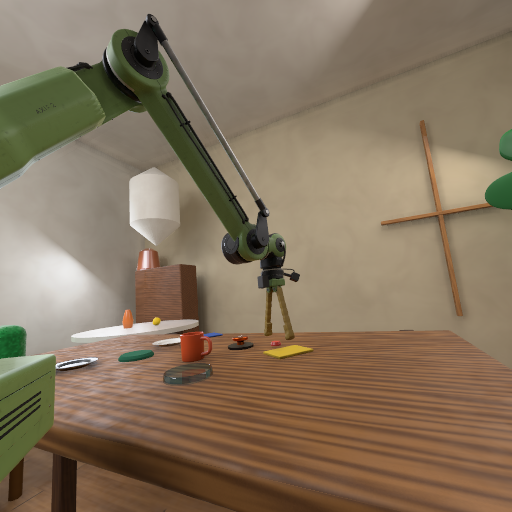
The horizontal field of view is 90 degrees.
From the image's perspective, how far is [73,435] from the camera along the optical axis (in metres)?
0.387

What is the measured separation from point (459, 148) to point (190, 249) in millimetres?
2917

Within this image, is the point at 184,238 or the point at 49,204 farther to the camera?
the point at 184,238

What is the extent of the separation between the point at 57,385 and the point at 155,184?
2242 millimetres

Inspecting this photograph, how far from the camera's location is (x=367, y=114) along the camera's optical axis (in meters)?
2.496

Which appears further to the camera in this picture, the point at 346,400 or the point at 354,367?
the point at 354,367

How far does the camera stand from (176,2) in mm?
1679

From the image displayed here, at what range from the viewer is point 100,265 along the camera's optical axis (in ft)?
9.853

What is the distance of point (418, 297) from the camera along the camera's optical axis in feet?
7.117

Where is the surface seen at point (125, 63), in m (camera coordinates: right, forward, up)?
(-0.253, 0.492, 0.373)

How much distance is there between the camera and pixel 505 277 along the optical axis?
6.376ft

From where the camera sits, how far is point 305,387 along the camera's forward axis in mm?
473

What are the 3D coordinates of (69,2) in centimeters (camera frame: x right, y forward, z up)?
(-119.6, 163.0, 162.5)

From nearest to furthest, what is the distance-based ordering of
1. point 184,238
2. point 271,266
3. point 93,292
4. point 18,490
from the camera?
point 271,266, point 18,490, point 93,292, point 184,238

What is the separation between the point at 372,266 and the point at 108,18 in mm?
2770

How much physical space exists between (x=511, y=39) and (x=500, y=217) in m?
1.473

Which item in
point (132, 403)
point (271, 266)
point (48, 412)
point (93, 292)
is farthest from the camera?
point (93, 292)

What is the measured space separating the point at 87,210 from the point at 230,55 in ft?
7.378

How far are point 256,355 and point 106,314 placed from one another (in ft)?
9.426

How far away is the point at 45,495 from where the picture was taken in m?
1.346

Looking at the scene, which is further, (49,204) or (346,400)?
(49,204)

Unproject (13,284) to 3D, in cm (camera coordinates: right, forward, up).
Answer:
(-215.5, 225.9, -25.3)

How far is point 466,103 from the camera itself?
7.081ft
